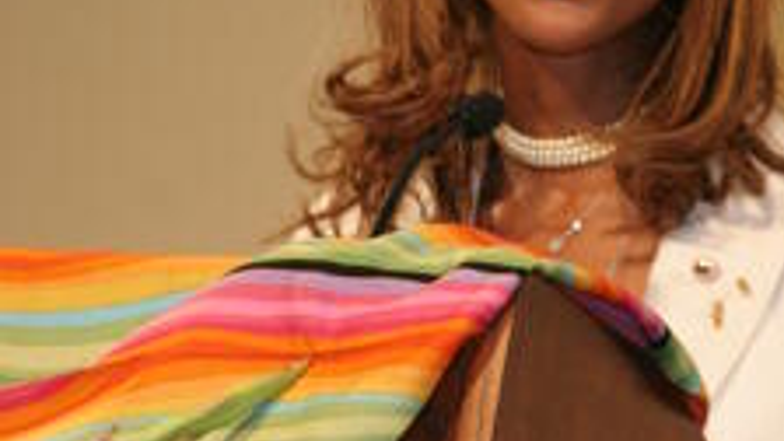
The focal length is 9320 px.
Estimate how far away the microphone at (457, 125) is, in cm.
413.9
